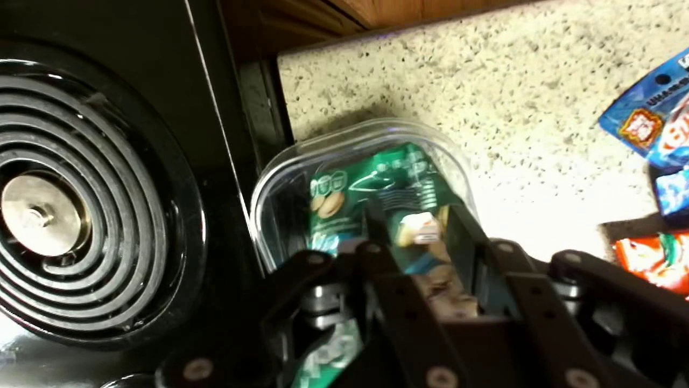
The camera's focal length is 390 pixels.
### What's the distance from my viewpoint to the surface at (x=502, y=164), in cm? Number only.
27.4

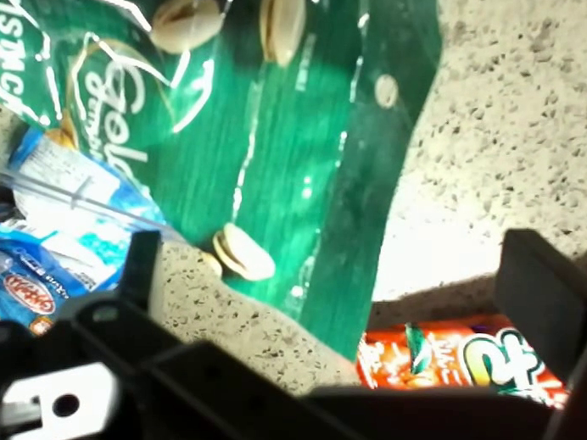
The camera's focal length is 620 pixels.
### What's the distance from my viewpoint to the surface at (x=163, y=187), in cm? Number only.
17.2

